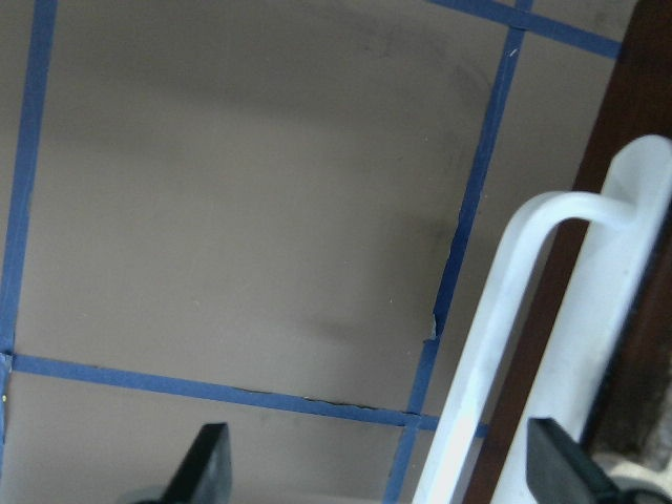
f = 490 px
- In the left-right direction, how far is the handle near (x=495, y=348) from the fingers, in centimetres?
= right 3.4
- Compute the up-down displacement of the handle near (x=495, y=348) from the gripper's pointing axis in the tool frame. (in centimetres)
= up 3.2
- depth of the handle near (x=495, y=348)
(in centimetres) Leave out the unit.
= 14.4
